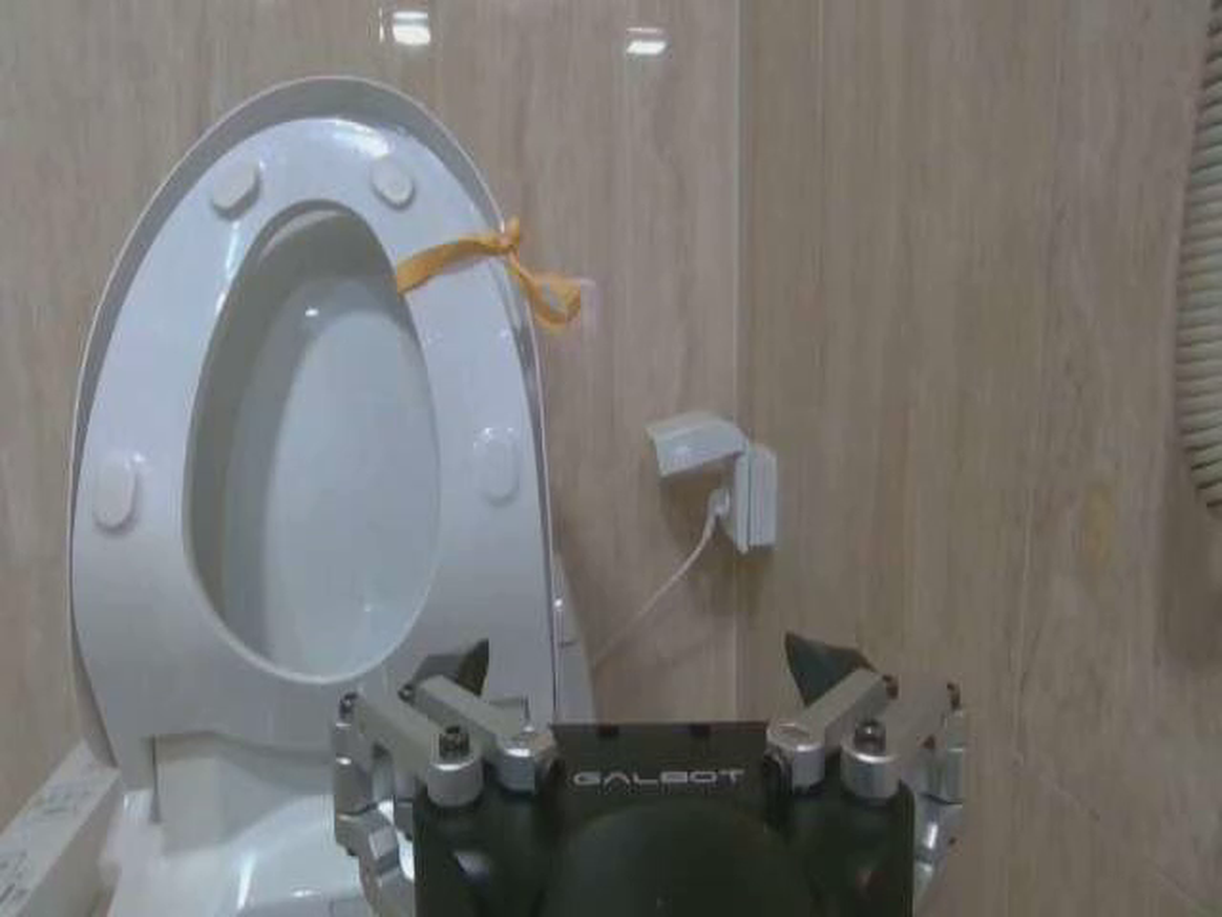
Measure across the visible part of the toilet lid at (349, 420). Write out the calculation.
Actual size ≈ 36.8 cm
Endpoints: (73, 444), (538, 405)
Size in pixels = √((538 - 73)² + (444 - 405)²) = 467 px
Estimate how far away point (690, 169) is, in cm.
86.2
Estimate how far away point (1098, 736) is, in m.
0.37
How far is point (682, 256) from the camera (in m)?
0.86
